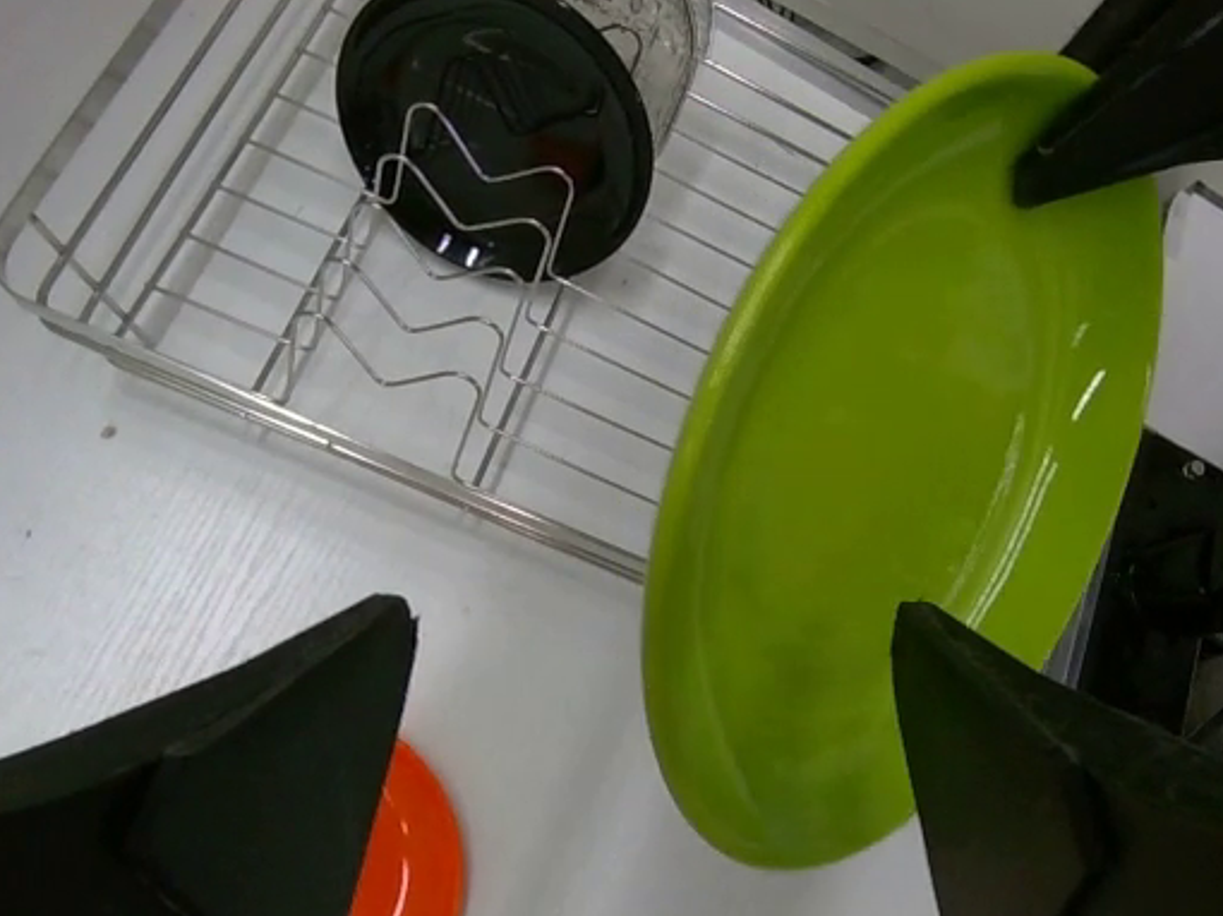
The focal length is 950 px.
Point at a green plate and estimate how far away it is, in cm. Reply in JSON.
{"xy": [919, 411], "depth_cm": 19.8}
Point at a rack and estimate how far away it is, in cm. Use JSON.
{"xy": [226, 260], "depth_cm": 46.4}
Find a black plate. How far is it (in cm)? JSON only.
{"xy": [466, 39], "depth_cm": 40.7}
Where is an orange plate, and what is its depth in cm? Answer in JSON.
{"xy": [406, 907], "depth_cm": 41.4}
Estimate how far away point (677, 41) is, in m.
0.444
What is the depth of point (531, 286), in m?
0.505
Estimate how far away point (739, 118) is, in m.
0.573
